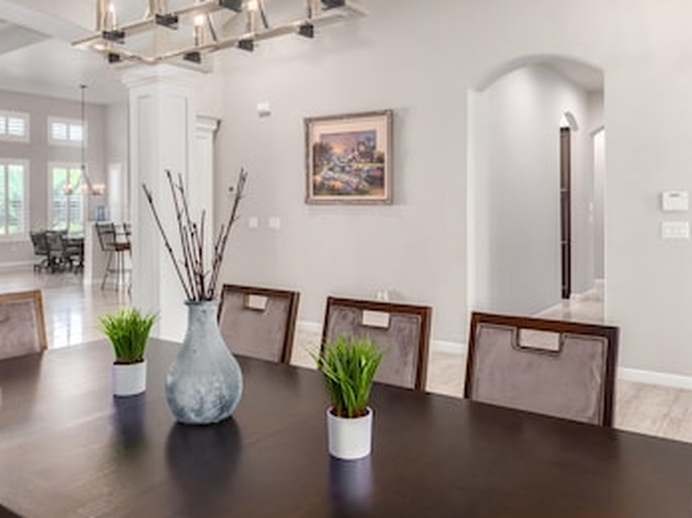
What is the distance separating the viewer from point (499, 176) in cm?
582

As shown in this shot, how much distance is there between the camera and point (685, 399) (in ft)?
13.2

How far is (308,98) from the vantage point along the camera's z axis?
19.2 feet

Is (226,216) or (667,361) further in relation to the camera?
(226,216)

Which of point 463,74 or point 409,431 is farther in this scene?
point 463,74

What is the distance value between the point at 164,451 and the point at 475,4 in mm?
4541

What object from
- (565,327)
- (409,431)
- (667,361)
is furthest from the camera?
(667,361)

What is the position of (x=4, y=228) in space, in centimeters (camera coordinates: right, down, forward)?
(-664, -64, 1178)

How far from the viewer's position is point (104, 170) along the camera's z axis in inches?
528

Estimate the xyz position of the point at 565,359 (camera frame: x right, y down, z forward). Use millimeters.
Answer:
(646, 291, 1787)

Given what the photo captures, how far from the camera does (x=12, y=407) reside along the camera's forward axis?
1.70 meters

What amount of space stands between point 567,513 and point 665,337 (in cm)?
369

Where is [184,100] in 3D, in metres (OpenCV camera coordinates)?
(-1.24, -1.23, 4.56)

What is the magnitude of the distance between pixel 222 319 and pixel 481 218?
127 inches

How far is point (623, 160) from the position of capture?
4327 millimetres

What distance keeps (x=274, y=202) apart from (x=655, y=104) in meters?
3.61

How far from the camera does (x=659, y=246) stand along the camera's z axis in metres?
4.26

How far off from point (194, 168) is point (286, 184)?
1592 millimetres

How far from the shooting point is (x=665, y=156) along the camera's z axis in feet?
13.7

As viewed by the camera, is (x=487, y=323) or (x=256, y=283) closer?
(x=487, y=323)

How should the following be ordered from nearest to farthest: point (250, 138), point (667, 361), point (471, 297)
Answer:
point (667, 361), point (471, 297), point (250, 138)

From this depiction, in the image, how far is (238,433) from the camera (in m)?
1.52

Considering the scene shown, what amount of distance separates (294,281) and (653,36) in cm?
381
